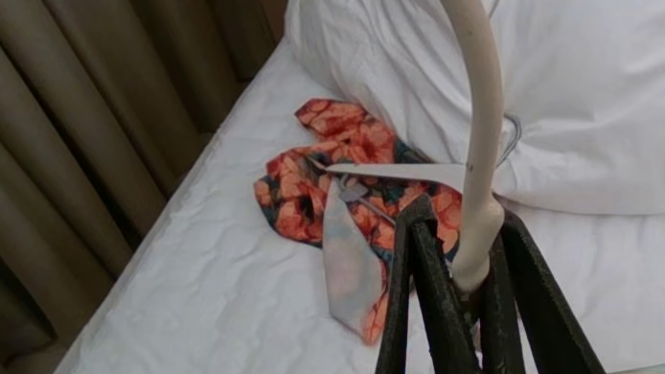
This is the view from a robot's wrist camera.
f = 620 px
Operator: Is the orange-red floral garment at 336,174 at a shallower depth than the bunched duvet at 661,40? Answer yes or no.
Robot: No.
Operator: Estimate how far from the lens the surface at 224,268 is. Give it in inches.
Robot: Its depth is about 38 in.
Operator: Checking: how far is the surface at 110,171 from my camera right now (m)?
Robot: About 1.68 m from the camera.
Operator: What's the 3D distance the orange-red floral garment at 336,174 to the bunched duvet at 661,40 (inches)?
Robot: I get 20 in.
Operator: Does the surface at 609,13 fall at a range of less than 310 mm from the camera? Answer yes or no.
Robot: No.
